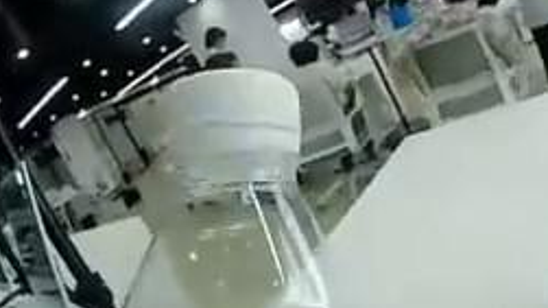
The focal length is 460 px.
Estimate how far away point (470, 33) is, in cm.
198.1
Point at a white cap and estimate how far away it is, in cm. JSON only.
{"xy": [221, 110], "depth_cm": 9.8}
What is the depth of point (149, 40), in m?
5.872
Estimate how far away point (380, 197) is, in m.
0.897
